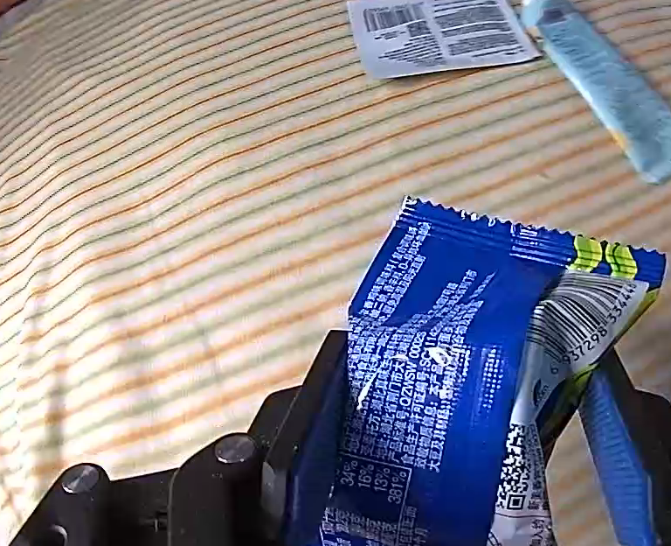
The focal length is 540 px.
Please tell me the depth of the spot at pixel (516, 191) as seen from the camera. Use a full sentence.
The distance between the lens and the spot at pixel (516, 191) is 19.7 cm.
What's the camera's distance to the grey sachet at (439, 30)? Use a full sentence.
In camera coordinates, the grey sachet at (439, 30) has a depth of 22.8 cm.
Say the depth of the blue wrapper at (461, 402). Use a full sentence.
Along the camera's viewing axis, the blue wrapper at (461, 402) is 9.4 cm out.
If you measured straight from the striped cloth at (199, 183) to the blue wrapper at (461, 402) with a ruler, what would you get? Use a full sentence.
Between the striped cloth at (199, 183) and the blue wrapper at (461, 402), the distance is 16.0 cm.
